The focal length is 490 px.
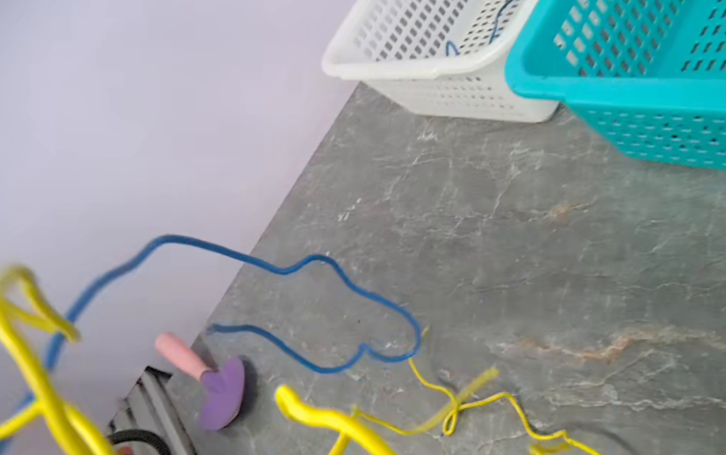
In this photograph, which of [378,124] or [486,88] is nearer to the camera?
[486,88]

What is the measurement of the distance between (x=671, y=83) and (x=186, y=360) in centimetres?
55.4

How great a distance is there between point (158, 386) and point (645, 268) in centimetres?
60.3

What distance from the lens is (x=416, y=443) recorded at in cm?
33.4

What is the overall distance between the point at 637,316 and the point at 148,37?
600 millimetres

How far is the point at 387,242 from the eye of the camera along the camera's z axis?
1.567ft

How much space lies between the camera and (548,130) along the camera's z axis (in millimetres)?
398

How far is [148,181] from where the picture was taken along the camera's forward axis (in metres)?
0.66

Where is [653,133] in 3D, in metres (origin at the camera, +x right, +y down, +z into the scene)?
(0.171, -0.052, 0.264)

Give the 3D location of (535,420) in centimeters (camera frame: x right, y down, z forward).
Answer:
(10.6, 11.1, 27.8)

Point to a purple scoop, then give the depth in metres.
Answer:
(219, 394), 0.542 metres

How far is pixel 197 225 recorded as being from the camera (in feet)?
2.30

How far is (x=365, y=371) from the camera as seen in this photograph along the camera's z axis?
408 mm

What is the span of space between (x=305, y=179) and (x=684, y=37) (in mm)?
461

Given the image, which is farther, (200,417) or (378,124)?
(378,124)

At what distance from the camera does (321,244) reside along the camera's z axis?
0.56 metres

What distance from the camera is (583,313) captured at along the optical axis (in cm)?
28.9
